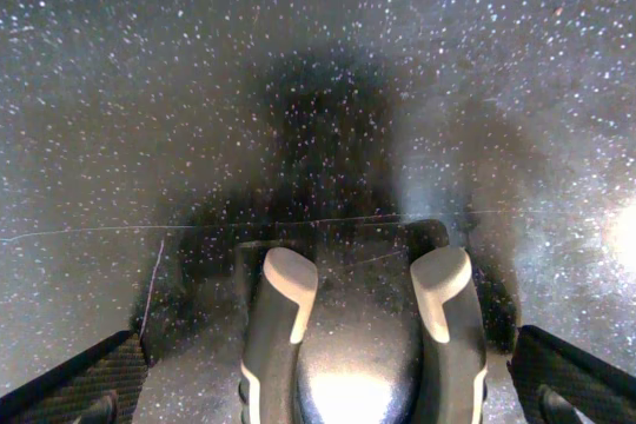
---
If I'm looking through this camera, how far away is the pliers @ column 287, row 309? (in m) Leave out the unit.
0.074
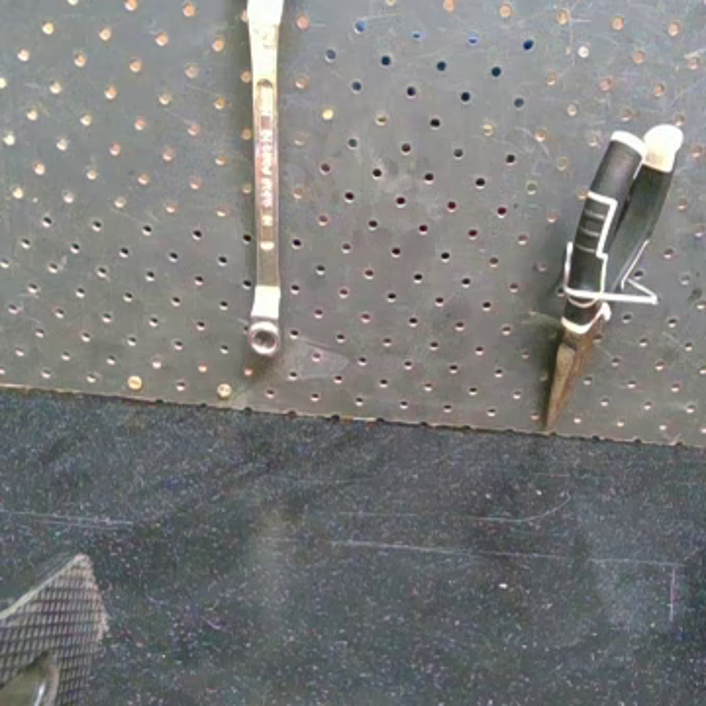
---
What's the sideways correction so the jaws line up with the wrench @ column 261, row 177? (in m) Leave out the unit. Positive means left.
0.072
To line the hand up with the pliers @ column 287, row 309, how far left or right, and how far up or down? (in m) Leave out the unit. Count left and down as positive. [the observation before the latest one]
(0.006, -0.025)
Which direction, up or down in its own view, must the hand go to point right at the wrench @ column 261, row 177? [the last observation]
up
